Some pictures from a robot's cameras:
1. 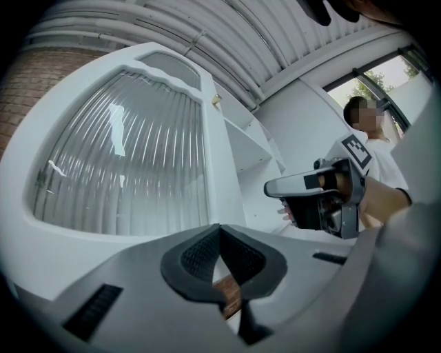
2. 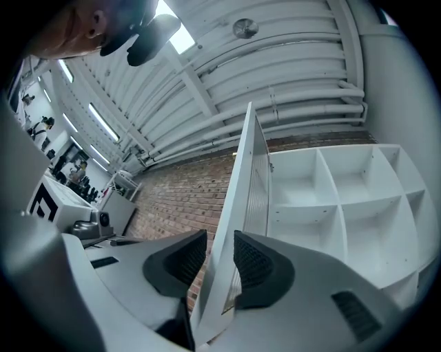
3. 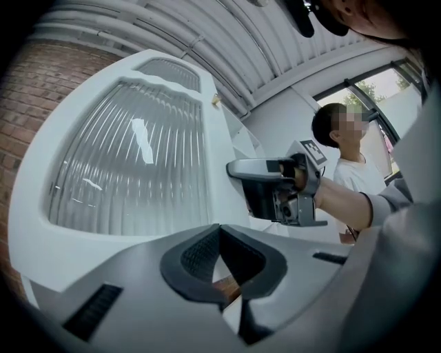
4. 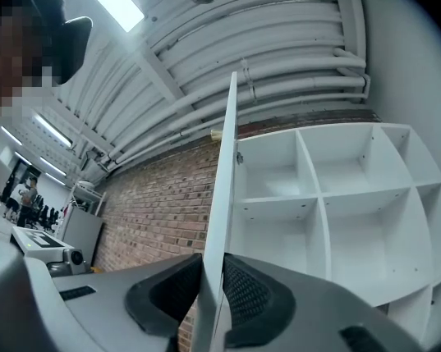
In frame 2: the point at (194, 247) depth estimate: 82 millimetres
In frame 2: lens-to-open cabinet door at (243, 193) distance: 148 millimetres
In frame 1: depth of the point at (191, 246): 62 millimetres
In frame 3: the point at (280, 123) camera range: 1121 millimetres
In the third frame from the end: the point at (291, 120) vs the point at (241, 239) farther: the point at (291, 120)
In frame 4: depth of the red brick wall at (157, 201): 1090 millimetres
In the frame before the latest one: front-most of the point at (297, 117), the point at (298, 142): the point at (298, 142)
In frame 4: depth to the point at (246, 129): 1151 millimetres
